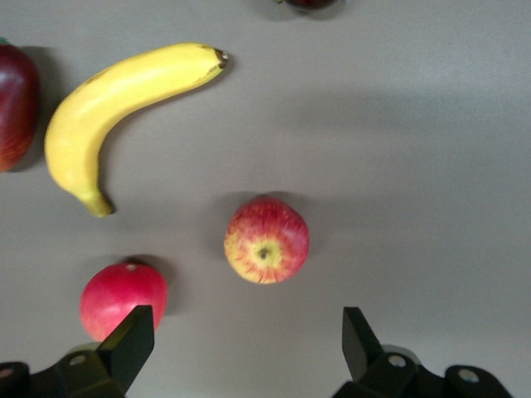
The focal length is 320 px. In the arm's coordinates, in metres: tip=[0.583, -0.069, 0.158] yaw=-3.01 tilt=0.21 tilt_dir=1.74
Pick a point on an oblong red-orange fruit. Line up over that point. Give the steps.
Oblong red-orange fruit: at (16, 104)
Going straight down, the gripper lands at: (254, 242)
Error right in the image: about -0.184 m
Error up in the image: about 0.110 m
Image right, in the arm's axes = (cos(yaw), sin(yaw)) = (cos(-3.01), sin(-3.01)) = (-0.991, -0.131)
Image up, in the arm's axes = (-sin(yaw), cos(yaw)) = (0.131, -0.991)
Move = error right * image right + error up * image up = -0.184 * (-0.991, -0.131) + 0.110 * (0.131, -0.991) = (0.197, -0.085) m
Goal = tip + move = (0.583, -0.069) + (0.197, -0.085) = (0.780, -0.154) m
Length of the move = sqrt(0.197^2 + (-0.085)^2) = 0.215 m
Lined up to begin with (within 0.02 m)? 0.215 >= 0.02, so no
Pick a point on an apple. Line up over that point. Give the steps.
Apple: at (267, 240)
Going straight down, the gripper lands at: (254, 242)
Error right in the image: about 0.011 m
Error up in the image: about 0.002 m
Image right, in the arm's axes = (cos(yaw), sin(yaw)) = (cos(-3.01), sin(-3.01)) = (-0.991, -0.131)
Image up, in the arm's axes = (-sin(yaw), cos(yaw)) = (0.131, -0.991)
Move = error right * image right + error up * image up = 0.011 * (-0.991, -0.131) + 0.002 * (0.131, -0.991) = (-0.011, -0.003) m
Goal = tip + move = (0.583, -0.069) + (-0.011, -0.003) = (0.572, -0.072) m
Length of the move = sqrt((-0.011)^2 + (-0.003)^2) = 0.011 m
Lined up to begin with (within 0.02 m)? 0.011 < 0.02, so yes
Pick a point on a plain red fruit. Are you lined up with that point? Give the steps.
Plain red fruit: at (124, 298)
Going straight down, the gripper lands at: (254, 242)
Error right in the image: about -0.116 m
Error up in the image: about -0.055 m
Image right, in the arm's axes = (cos(yaw), sin(yaw)) = (cos(-3.01), sin(-3.01)) = (-0.991, -0.131)
Image up, in the arm's axes = (-sin(yaw), cos(yaw)) = (0.131, -0.991)
Move = error right * image right + error up * image up = -0.116 * (-0.991, -0.131) + (-0.055) * (0.131, -0.991) = (0.108, 0.070) m
Goal = tip + move = (0.583, -0.069) + (0.108, 0.070) = (0.691, 0.001) m
Length of the move = sqrt(0.108^2 + 0.070^2) = 0.129 m
Lined up (within 0.02 m)? 0.129 >= 0.02, so no
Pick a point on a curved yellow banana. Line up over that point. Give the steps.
Curved yellow banana: at (108, 108)
Going straight down, the gripper lands at: (254, 242)
Error right in the image: about -0.114 m
Error up in the image: about 0.107 m
Image right, in the arm's axes = (cos(yaw), sin(yaw)) = (cos(-3.01), sin(-3.01)) = (-0.991, -0.131)
Image up, in the arm's axes = (-sin(yaw), cos(yaw)) = (0.131, -0.991)
Move = error right * image right + error up * image up = -0.114 * (-0.991, -0.131) + 0.107 * (0.131, -0.991) = (0.127, -0.091) m
Goal = tip + move = (0.583, -0.069) + (0.127, -0.091) = (0.710, -0.160) m
Length of the move = sqrt(0.127^2 + (-0.091)^2) = 0.156 m
Lined up to begin with (within 0.02 m)? 0.156 >= 0.02, so no
